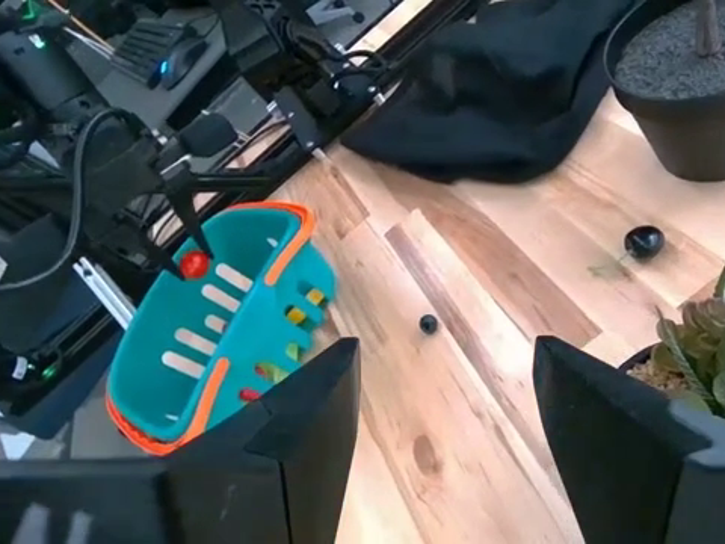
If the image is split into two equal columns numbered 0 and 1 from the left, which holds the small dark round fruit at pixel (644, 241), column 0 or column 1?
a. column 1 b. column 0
a.
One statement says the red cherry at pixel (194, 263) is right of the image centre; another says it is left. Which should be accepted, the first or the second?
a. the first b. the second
b.
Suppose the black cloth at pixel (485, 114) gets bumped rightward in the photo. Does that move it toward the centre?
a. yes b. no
b.
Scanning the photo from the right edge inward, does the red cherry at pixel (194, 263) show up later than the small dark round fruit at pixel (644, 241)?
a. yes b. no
a.
